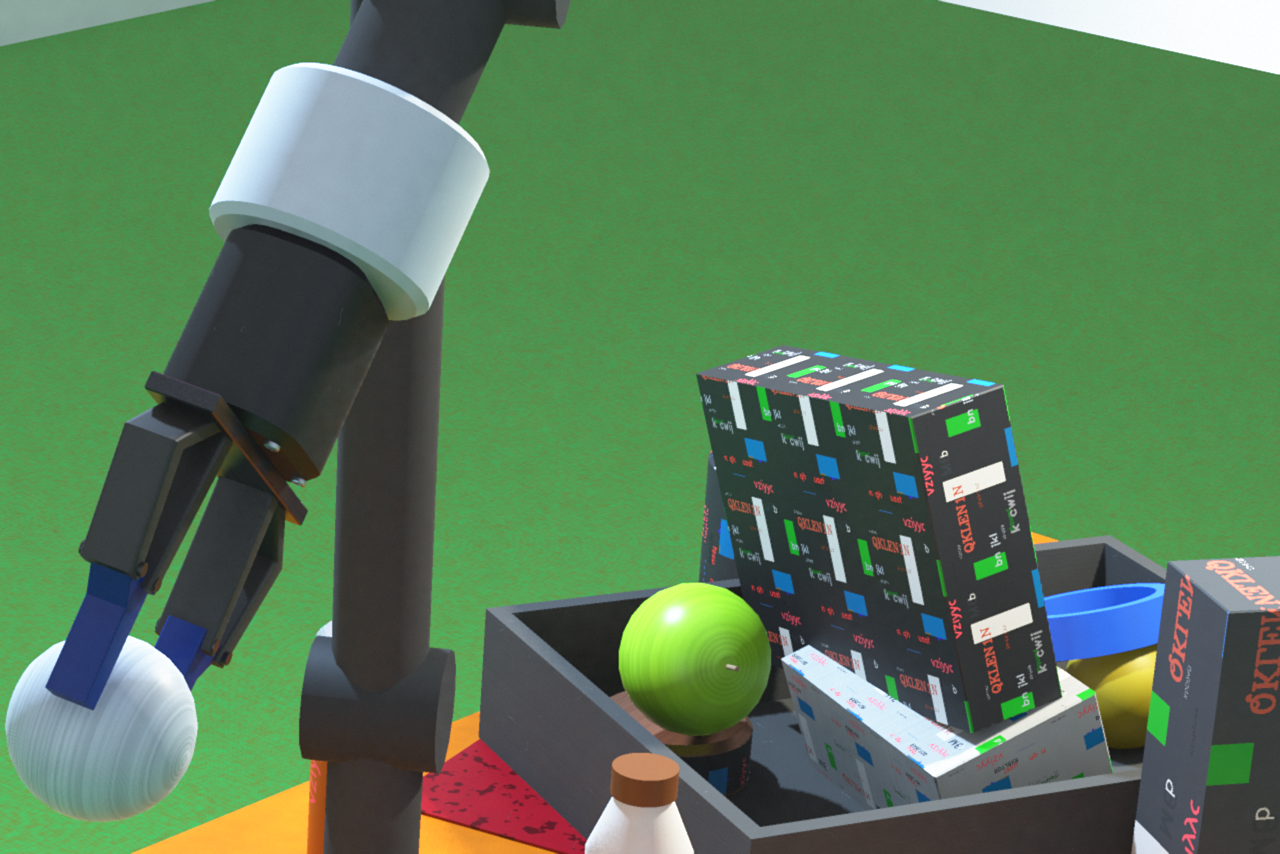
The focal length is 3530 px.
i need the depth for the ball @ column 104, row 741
Roughly 1.03 meters from the viewpoint.
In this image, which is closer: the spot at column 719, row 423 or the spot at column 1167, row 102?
The spot at column 719, row 423 is closer to the camera.
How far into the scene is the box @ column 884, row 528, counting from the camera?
It's roughly 1.76 meters from the lens.
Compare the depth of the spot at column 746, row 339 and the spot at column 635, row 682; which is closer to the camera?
Should be the spot at column 635, row 682.
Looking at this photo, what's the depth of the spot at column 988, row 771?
About 1.75 meters from the camera.
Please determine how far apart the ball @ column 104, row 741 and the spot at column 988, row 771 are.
Close to 0.79 meters.
